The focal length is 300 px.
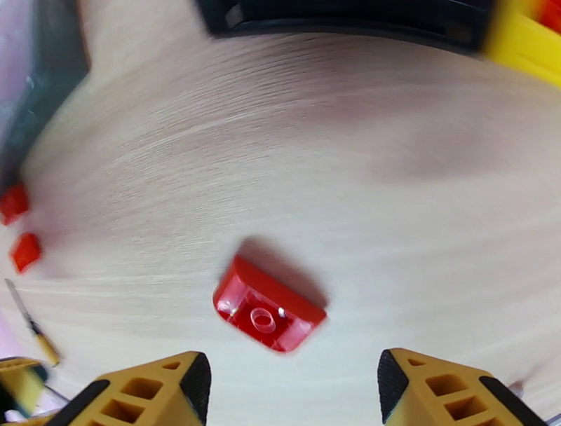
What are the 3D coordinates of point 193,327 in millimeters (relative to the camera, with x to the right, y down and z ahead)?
(-69, 78, 197)

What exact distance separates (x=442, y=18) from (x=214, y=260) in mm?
172

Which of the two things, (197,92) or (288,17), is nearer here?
(288,17)

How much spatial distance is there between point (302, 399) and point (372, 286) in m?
0.118

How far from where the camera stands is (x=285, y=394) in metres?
0.203

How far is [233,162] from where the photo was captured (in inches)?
5.98

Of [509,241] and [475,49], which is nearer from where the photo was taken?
[475,49]

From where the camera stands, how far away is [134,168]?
16.5 cm

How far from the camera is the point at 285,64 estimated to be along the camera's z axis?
0.427ft

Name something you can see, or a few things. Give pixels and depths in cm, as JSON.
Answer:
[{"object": "black container", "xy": [336, 18], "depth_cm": 9.0}]

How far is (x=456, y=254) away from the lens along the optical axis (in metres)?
0.143

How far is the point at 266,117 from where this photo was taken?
0.141 meters

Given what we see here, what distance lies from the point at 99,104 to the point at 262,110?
12.0 centimetres

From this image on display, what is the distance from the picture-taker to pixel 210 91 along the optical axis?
0.142 m

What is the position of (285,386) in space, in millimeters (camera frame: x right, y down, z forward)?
(-2, 126, 199)

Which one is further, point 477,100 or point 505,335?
point 505,335

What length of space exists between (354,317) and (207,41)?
0.586 feet

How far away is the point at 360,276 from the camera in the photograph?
15.8 cm
